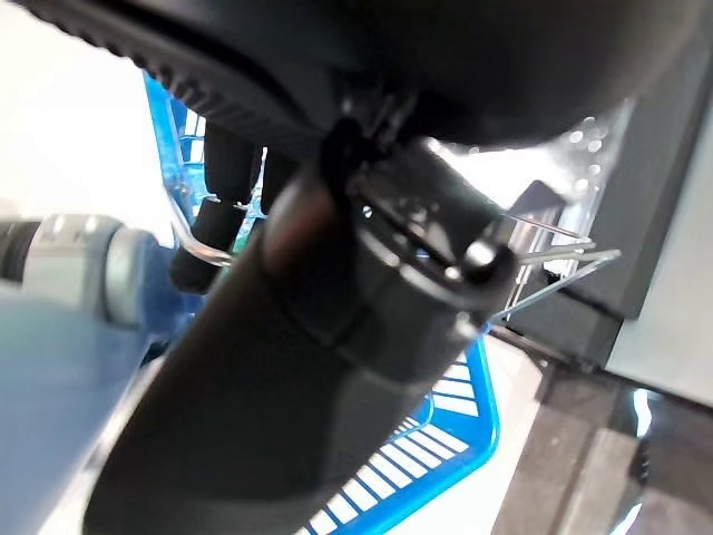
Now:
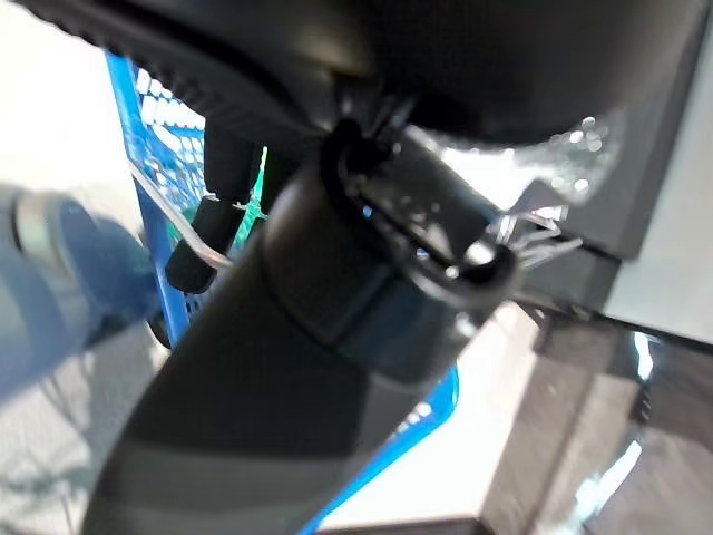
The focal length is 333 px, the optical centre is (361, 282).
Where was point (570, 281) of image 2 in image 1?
[576, 334]
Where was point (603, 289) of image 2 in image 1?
[606, 345]
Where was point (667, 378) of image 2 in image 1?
[666, 437]
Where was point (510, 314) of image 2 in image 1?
[516, 361]
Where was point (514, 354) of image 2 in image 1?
[519, 402]
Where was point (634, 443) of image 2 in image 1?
[634, 502]
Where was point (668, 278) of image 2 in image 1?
[667, 338]
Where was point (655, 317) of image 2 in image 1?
[657, 374]
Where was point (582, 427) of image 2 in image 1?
[583, 480]
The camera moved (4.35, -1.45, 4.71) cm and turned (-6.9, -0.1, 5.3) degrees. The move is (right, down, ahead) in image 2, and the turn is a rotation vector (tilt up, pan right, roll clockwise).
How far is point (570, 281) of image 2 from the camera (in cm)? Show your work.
Match in image 1: (576, 334)
Lens distortion: small
Corrected for the turn = (576, 334) rotated by (6.9, 0.1, -5.3) degrees = (577, 274)
Parallax in x = 577 - 570 = 7 px, too small to triangulate
Depth by eye ≈ 57.4 cm
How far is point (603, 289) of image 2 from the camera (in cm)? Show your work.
Match in image 1: (606, 345)
Lens distortion: small
Corrected for the turn = (606, 345) rotated by (6.9, 0.1, -5.3) degrees = (607, 282)
Parallax in y = 282 - 289 = -7 px, too small to triangulate
Depth by eye ≈ 61.9 cm
